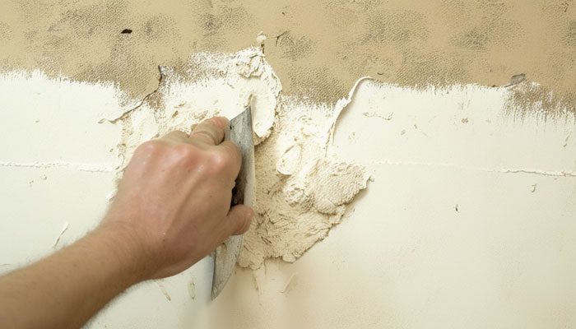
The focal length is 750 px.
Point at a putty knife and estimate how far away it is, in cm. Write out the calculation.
Pixel: (239, 196)
Endpoints: (216, 297), (248, 104)
Size in the image = sqrt((248 - 216)**2 + (297 - 104)**2) = 196 px
Physical size ~ 15.5 cm
Depth = focal length * physical size / size in the image = 750 * 15.5 / 196 = 59.3 cm
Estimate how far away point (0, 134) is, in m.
0.64
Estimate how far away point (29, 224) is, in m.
0.63
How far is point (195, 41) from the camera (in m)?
0.64
